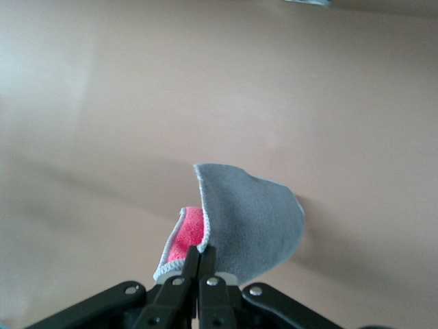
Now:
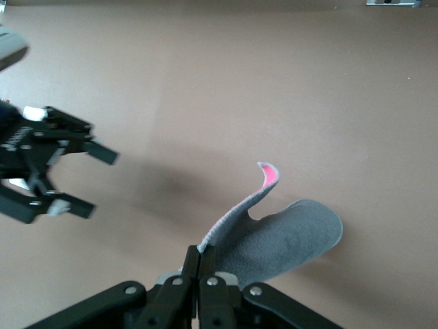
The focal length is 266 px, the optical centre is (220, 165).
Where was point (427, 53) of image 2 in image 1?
[329, 52]
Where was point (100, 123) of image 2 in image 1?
[26, 103]
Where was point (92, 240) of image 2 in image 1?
[22, 223]
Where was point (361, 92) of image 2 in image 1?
[272, 85]
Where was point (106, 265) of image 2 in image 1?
[37, 247]
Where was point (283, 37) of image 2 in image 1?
[205, 24]
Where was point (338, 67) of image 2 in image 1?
[253, 59]
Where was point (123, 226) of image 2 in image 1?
[53, 209]
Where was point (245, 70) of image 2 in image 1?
[168, 56]
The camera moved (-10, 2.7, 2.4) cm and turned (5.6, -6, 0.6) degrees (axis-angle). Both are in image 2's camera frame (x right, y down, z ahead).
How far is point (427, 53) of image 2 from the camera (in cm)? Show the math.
Same point in image 1: (329, 52)
Lens distortion: small
Corrected for the turn = (329, 52) rotated by (-5.6, 6, -0.6) degrees = (357, 76)
Shift in x = 357 - 427 = -70 px
Pixels from centre = 357 - 220 = 137 px
Depth = (focal length * move right - pixels from centre * move ahead) / shift = (266 * (-10) - 137 * 2.4) / (-70) = (-2660 - 328.8) / (-70) = -2988.8 / (-70) = 42.7 cm
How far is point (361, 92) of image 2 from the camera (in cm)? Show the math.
Same point in image 1: (272, 85)
Lens distortion: small
Corrected for the turn = (272, 85) rotated by (-5.6, 6, -0.6) degrees = (299, 110)
Shift in x = 299 - 361 = -62 px
Pixels from centre = 299 - 220 = 79 px
Depth = (focal length * move right - pixels from centre * move ahead) / shift = (266 * (-10) - 79 * 2.4) / (-62) = (-2660 - 189.6) / (-62) = -2849.6 / (-62) = 46.0 cm
